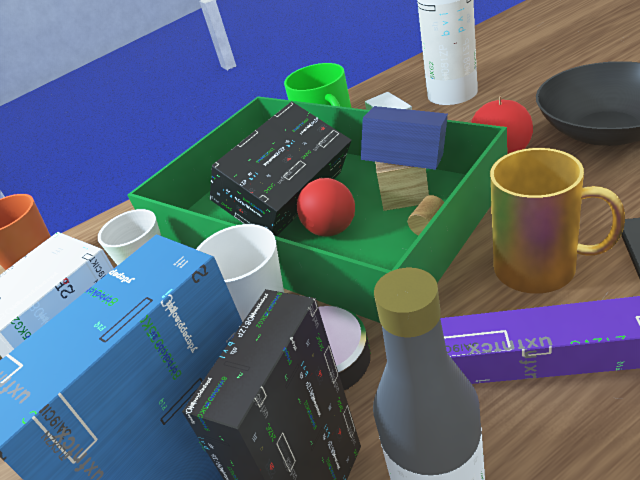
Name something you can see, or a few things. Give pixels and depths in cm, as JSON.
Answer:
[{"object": "block", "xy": [403, 137], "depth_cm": 64.7}, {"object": "box", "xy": [276, 399], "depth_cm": 33.8}]

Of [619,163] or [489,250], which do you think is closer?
[489,250]

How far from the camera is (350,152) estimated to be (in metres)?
0.82

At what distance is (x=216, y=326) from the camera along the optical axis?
0.39 meters

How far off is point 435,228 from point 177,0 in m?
4.00

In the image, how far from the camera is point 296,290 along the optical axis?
629mm

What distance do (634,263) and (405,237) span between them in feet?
0.75

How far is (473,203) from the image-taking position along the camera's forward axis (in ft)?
2.06

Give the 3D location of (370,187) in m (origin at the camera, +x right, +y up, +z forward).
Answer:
(0.065, 0.068, 0.751)

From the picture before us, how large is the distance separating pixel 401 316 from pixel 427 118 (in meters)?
0.43

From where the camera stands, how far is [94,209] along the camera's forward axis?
2.28 metres

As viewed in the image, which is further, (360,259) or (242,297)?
(360,259)

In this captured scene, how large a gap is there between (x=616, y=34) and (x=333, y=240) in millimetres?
625

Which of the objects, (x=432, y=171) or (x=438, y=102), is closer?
(x=432, y=171)

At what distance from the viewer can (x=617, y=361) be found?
470 mm

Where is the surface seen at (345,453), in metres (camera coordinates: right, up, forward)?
(0.019, -0.163, 0.445)

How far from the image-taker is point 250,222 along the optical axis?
2.280ft

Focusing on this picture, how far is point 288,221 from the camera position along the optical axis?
710 millimetres
